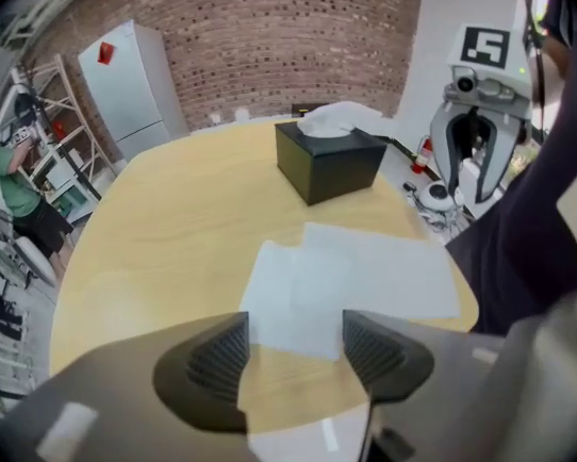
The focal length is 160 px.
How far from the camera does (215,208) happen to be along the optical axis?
0.208 meters

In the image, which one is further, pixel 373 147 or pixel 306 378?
pixel 373 147

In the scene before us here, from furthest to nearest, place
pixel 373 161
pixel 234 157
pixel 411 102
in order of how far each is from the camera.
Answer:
pixel 411 102 > pixel 234 157 > pixel 373 161

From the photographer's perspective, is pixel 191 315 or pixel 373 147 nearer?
pixel 191 315

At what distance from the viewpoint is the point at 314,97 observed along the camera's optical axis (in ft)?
4.795

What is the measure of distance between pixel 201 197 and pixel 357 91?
216.5cm

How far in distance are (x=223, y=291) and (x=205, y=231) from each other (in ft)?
0.264

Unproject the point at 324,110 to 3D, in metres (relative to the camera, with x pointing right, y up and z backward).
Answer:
(0.037, 0.129, -0.145)

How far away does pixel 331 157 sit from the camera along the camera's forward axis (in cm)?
15.3

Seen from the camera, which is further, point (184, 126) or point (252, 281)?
point (184, 126)

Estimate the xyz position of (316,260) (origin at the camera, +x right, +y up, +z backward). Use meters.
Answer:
(0.028, -0.029, -0.158)

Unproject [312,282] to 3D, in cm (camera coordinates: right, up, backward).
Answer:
(2.2, -4.8, -14.4)

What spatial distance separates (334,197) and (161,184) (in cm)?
31.2

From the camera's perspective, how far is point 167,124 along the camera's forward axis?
1018 mm

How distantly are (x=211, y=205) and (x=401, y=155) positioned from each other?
2335mm

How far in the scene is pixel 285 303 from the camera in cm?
13.4

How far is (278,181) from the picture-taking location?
0.236 m

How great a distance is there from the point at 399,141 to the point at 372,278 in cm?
252.5

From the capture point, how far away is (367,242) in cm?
16.8

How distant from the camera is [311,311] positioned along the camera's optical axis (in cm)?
12.9

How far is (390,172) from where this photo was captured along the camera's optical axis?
144.3 centimetres

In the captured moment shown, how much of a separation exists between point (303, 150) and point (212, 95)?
1899 mm

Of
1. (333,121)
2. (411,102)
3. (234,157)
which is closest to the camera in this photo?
(333,121)
